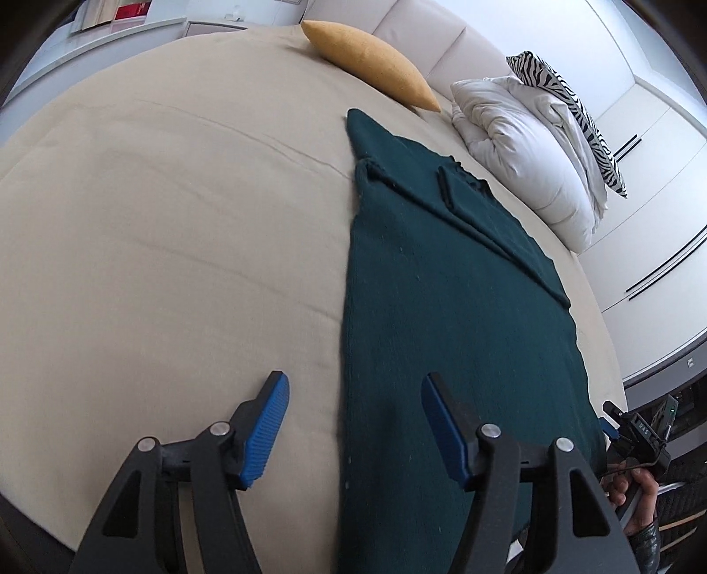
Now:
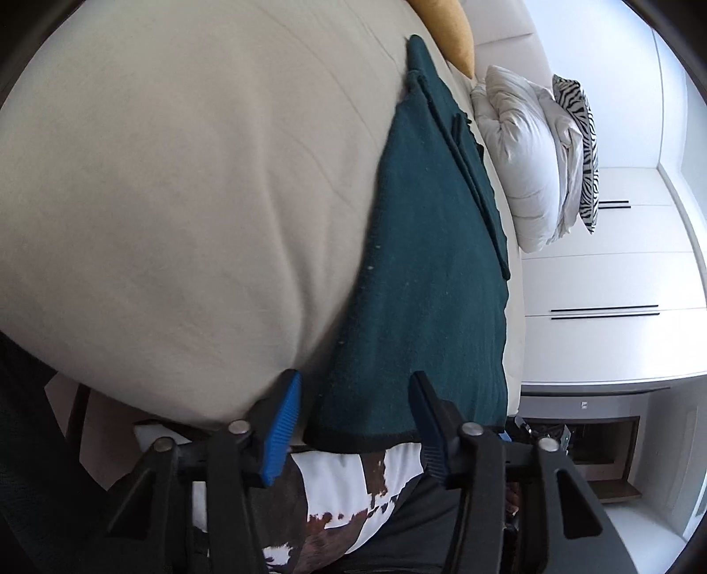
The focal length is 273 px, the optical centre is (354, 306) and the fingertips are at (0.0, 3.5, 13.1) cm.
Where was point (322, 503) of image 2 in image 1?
out of view
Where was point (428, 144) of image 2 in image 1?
[408, 244]
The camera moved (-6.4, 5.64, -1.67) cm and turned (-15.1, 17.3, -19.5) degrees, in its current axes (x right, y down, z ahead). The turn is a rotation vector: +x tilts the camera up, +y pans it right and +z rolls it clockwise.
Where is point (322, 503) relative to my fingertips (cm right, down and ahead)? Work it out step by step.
In image 1: out of view, so can't triangulate
Depth by eye: about 15.9 cm
Right of the camera: about -2.3 cm
Down from the camera: about 14.3 cm
Offset = (right, down, depth) - fingertips = (-2.3, 14.3, 15.9) - (0.0, 3.5, 13.1) = (-2.3, 10.8, 2.8) cm
Would the fingertips close on that exact spot? no
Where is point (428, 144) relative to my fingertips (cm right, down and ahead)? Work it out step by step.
In image 1: (408, 244)
Lens distortion: too large to triangulate
Depth by eye: about 19.7 cm
Right of the camera: about 6.4 cm
Down from the camera: about -13.9 cm
Offset = (right, down, depth) - fingertips = (6.4, -13.9, 19.7) - (0.0, 3.5, 13.1) = (6.4, -17.4, 6.6) cm
Would the fingertips close on that exact spot? no
